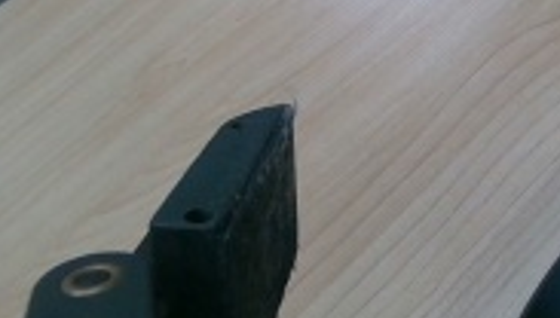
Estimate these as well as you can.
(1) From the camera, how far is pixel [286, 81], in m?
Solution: About 0.348 m.
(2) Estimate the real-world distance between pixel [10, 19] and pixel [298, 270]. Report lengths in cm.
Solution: About 31.8 cm.
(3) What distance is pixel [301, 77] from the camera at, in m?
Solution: About 0.345 m.
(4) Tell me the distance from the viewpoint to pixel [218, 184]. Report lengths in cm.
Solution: About 8.2 cm.
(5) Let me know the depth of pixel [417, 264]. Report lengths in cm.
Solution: About 26.0 cm.
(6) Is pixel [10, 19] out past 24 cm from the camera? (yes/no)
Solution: Yes.
